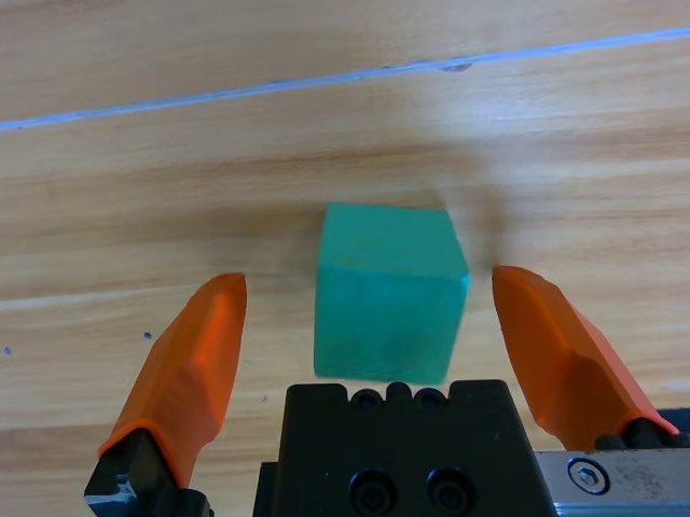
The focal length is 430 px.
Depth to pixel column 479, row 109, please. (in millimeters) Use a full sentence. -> From the viewpoint of this photo, pixel column 479, row 109 is 123 mm away.
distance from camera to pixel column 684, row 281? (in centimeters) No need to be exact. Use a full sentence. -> The camera sees pixel column 684, row 281 at a depth of 15 cm.
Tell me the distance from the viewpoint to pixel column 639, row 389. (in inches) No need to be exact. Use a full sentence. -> The camera sees pixel column 639, row 389 at a depth of 3 in.
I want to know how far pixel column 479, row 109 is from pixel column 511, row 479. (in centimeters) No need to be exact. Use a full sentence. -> The estimated distance from pixel column 511, row 479 to pixel column 479, row 109 is 10 cm.
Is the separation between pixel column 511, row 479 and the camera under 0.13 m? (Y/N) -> Y
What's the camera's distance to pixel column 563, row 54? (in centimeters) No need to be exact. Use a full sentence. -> The distance between the lens and pixel column 563, row 54 is 11 cm.
